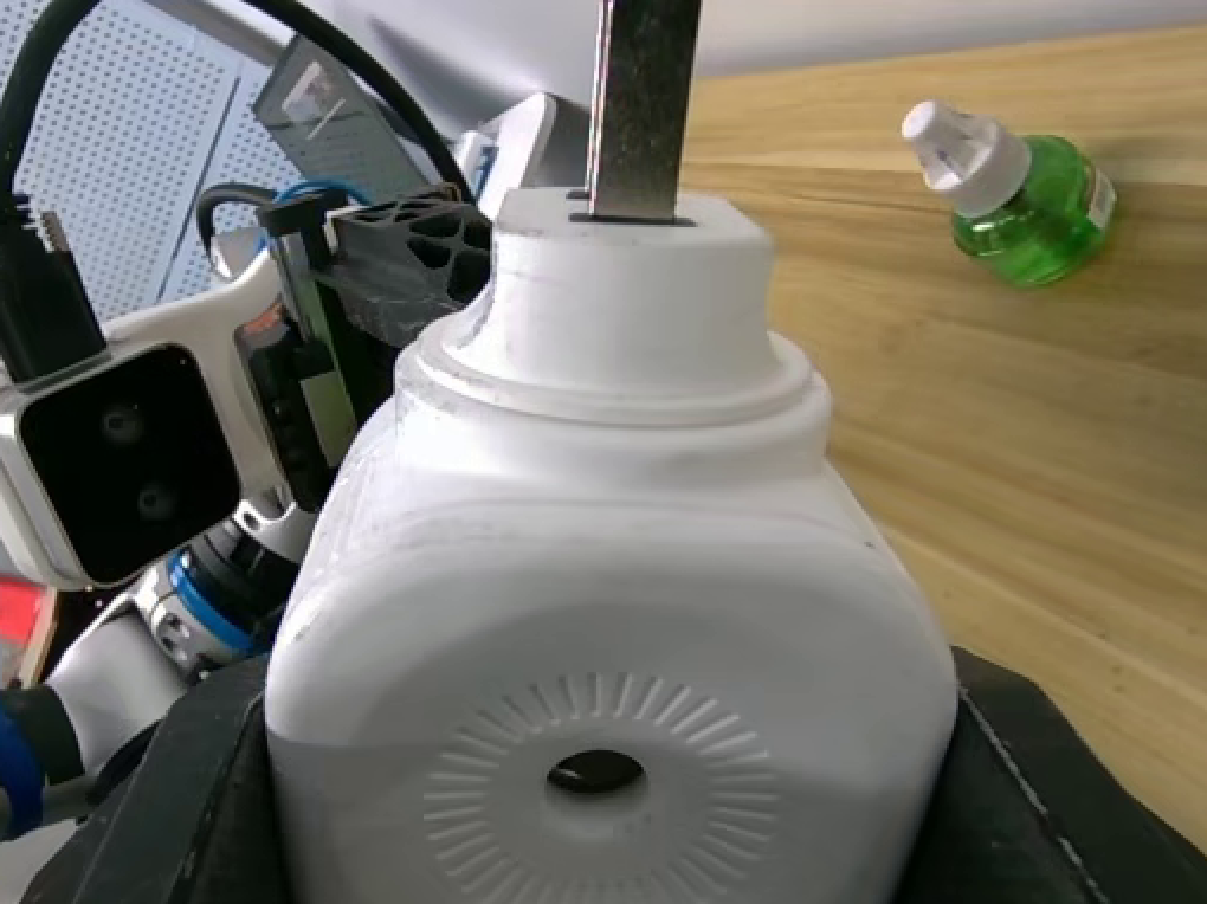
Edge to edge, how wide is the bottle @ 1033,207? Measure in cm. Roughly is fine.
roughly 4 cm

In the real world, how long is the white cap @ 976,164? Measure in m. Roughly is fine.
roughly 0.04 m

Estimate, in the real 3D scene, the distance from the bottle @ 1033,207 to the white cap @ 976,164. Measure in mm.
roughly 29 mm

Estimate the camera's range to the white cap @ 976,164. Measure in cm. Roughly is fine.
roughly 29 cm

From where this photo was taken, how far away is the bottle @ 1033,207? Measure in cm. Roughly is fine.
roughly 31 cm

